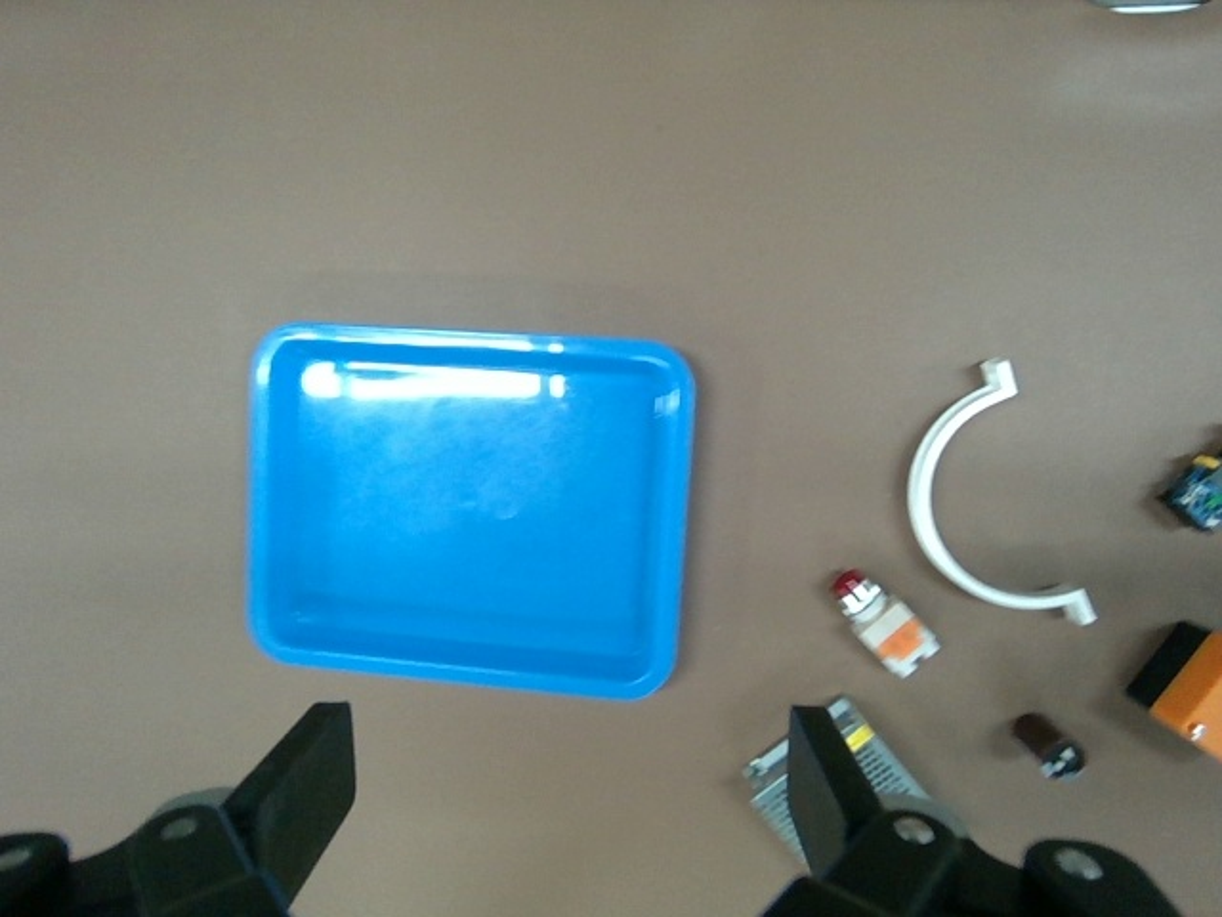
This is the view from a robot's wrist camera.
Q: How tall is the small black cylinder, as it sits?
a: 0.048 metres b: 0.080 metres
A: a
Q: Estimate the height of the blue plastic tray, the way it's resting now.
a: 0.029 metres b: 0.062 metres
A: a
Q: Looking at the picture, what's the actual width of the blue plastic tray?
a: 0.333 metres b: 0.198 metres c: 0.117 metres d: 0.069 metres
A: a
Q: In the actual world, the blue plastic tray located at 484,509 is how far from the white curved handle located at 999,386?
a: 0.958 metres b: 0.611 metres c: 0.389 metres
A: c
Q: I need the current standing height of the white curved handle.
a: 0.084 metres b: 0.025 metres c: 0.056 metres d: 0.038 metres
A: b
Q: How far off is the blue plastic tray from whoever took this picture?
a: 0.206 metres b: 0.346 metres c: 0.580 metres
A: c
